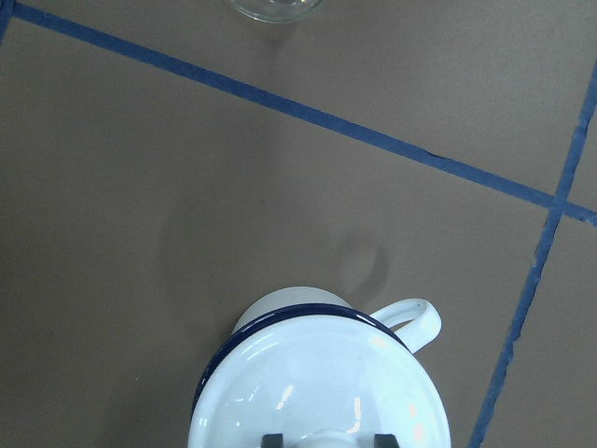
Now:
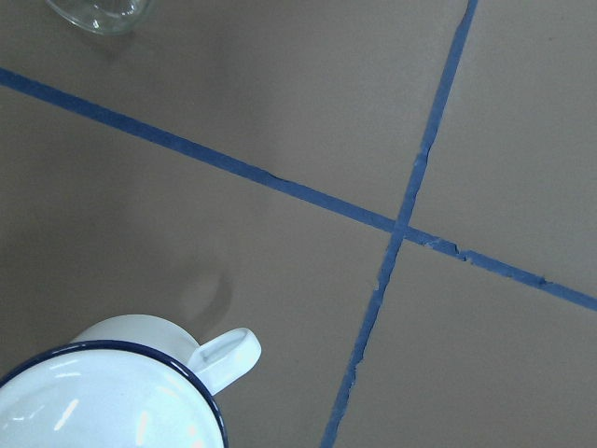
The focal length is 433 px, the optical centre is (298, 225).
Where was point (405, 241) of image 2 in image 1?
[564, 217]
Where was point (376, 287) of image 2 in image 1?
[534, 264]
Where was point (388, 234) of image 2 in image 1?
[546, 210]
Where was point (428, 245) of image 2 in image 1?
[588, 220]
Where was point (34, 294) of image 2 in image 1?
[212, 266]
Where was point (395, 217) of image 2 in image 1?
[553, 193]
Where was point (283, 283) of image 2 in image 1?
[439, 259]
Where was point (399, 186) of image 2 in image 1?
[557, 160]
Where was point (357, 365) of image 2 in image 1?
[514, 342]
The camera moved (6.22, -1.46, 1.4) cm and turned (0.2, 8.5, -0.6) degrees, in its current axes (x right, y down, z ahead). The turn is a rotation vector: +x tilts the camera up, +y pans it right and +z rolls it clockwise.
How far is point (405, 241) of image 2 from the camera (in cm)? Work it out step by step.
Same point in image 1: (564, 217)
Lens distortion: small
With the camera's turn undone = (564, 217) rotated by (-0.2, -8.5, 0.6) degrees = (482, 221)
Parallax in x = 482 - 405 = 77 px
Pixels from centre = 482 - 298 = 184 px
Depth = (focal length * move right - pixels from centre * move ahead) / parallax = (433 * 6.22 - 184 * 1.4) / 77 = (2693.26 - 257.6) / 77 = 2435.66 / 77 = 31.6 cm
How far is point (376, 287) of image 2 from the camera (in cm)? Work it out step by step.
Same point in image 1: (534, 264)
Lens distortion: small
With the camera's turn undone = (534, 264) rotated by (-0.2, -8.5, 0.6) degrees = (456, 265)
Parallax in x = 456 - 376 = 80 px
Pixels from centre = 456 - 298 = 158 px
Depth = (focal length * move right - pixels from centre * move ahead) / parallax = (433 * 6.22 - 158 * 1.4) / 80 = (2693.26 - 221.2) / 80 = 2472.06 / 80 = 30.9 cm
